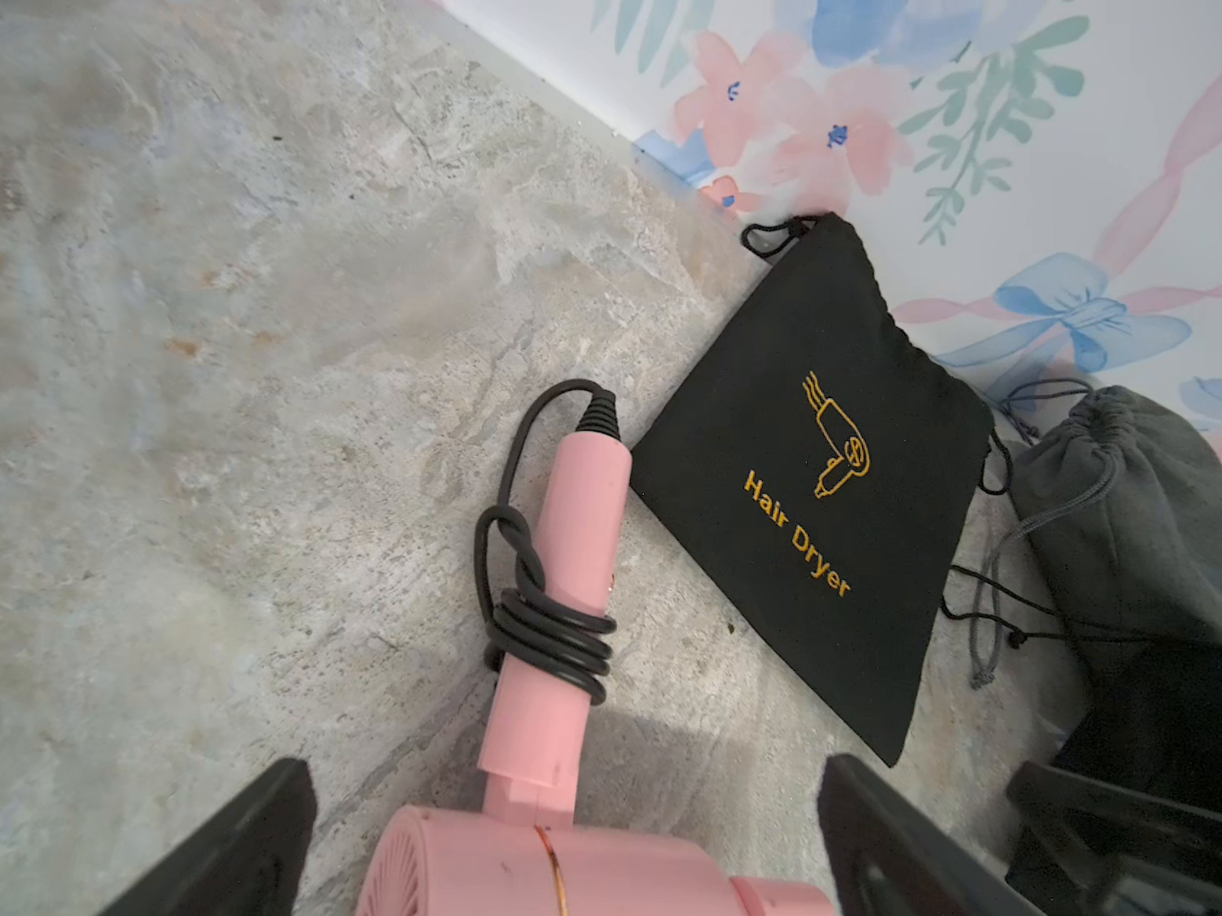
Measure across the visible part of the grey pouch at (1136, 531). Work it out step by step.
Actual size ~ 14.8 cm
Edge pixels: (1124, 627), (1154, 402)
Size in pixels = sqrt((1154 - 1124)**2 + (627 - 402)**2) = 227 px
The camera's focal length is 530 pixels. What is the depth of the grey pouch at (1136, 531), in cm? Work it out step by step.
Distance = focal length * actual size / size in pixels = 530 * 14.8 / 227 = 34.6 cm
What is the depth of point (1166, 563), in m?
0.331
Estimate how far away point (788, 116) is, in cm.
30.5
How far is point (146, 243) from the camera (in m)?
0.190
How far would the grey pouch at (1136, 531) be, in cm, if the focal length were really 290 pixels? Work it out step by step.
Distance = focal length * actual size / size in pixels = 290 * 14.8 / 227 = 18.9 cm
